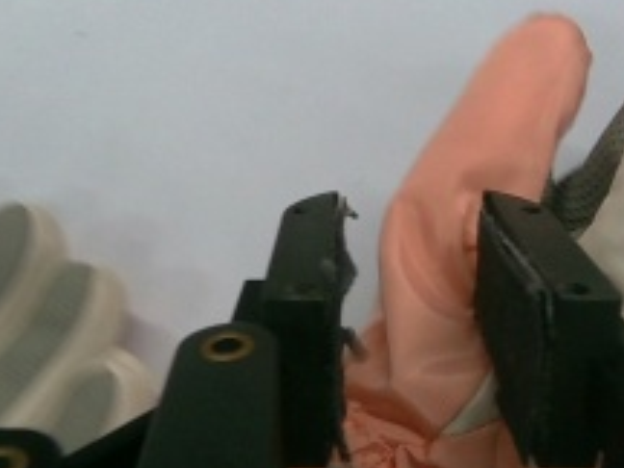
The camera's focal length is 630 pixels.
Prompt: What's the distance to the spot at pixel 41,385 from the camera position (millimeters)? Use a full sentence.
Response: Relative to the camera, the spot at pixel 41,385 sits at a depth of 175 mm.

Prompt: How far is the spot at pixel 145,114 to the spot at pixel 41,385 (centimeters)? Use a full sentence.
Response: The real-world distance between the spot at pixel 145,114 and the spot at pixel 41,385 is approximately 12.0 cm.

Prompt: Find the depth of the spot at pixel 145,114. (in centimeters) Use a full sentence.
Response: The range from the camera to the spot at pixel 145,114 is 25.6 cm.

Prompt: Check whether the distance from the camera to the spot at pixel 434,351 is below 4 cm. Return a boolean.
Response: false

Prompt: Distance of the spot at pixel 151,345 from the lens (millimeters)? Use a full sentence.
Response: From where the picture was taken, the spot at pixel 151,345 is about 208 mm away.

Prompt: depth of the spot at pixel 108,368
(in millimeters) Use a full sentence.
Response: Measured from the camera, the spot at pixel 108,368 is 175 mm away.

